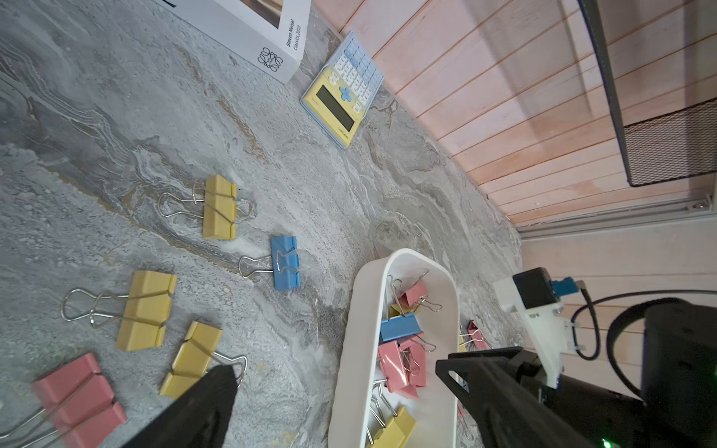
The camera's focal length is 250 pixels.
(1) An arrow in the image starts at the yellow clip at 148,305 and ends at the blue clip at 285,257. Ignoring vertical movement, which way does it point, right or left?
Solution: right
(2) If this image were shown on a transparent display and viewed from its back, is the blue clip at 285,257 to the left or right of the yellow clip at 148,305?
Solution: left
